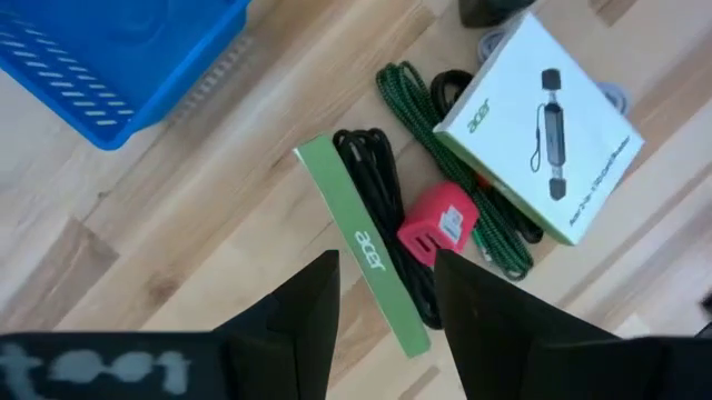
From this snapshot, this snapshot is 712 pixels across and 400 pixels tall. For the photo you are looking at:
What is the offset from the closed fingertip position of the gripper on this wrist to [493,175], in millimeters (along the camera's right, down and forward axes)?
(67, -35, 97)

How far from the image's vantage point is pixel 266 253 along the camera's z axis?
0.254m

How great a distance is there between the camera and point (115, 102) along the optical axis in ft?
0.708

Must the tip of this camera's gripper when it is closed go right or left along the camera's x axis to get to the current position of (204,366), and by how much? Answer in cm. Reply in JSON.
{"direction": "left", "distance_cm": 2.5}

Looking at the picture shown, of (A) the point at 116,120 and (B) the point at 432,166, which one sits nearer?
(A) the point at 116,120

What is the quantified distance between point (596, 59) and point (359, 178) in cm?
18.5

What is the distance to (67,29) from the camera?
0.219m

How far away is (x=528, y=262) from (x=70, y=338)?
0.871 feet

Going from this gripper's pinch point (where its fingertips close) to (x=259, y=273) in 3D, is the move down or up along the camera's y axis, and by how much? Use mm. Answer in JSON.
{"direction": "down", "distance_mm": 31}

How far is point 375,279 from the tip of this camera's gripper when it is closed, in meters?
0.063

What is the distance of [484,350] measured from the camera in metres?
0.074

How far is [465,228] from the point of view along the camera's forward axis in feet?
0.715

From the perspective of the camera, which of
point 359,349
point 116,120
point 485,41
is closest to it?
point 116,120

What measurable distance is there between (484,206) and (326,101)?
12.8cm

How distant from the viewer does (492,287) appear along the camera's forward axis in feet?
0.255

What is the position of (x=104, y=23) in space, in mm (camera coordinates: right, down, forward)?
(-158, -112, 221)

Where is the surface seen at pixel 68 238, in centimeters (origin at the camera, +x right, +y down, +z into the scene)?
(-19.8, 2.4, 24.3)

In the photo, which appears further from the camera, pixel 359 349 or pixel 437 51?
pixel 359 349

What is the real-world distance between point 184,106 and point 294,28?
0.288ft

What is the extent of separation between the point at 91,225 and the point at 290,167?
0.462 feet

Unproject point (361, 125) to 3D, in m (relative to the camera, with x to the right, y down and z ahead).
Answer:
(0.002, -0.053, 0.244)

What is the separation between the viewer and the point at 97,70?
224 mm

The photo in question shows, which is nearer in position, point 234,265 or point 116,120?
point 116,120

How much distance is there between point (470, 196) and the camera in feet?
0.795

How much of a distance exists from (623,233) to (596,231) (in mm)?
22

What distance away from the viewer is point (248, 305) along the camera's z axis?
259 millimetres

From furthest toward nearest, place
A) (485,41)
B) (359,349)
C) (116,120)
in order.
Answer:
(359,349), (485,41), (116,120)
